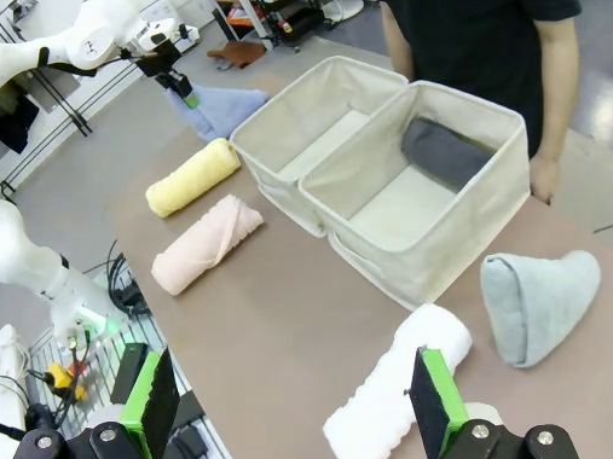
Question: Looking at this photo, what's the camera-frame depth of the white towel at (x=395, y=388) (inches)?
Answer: Around 18.4 in.

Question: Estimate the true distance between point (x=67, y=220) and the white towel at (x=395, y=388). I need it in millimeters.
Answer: Around 3059 mm.

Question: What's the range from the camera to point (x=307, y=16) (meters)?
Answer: Around 3.147 m.

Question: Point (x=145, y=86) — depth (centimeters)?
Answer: Around 379.0 cm.

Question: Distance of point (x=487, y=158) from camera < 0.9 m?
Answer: Yes.

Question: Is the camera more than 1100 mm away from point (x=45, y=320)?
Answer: Yes.

